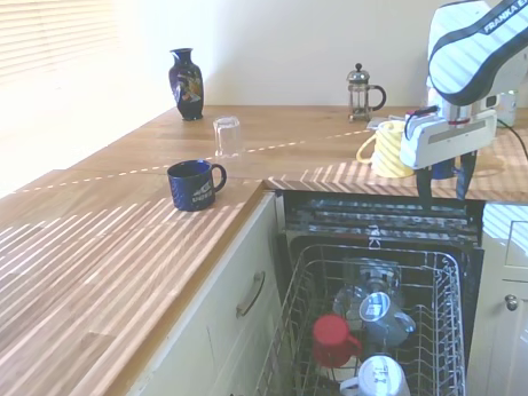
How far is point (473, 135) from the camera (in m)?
0.799
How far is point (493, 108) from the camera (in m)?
0.792
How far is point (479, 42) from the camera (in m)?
0.570
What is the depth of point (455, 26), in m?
0.688
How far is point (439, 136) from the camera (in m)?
0.761
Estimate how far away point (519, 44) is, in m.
0.537
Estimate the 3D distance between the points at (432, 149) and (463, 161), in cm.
10.9
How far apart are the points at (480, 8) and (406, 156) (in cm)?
24.8
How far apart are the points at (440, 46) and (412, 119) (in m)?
0.150
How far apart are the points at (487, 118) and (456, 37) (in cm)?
25.8
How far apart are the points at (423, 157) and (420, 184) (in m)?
0.070
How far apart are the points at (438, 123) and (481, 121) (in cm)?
11.0
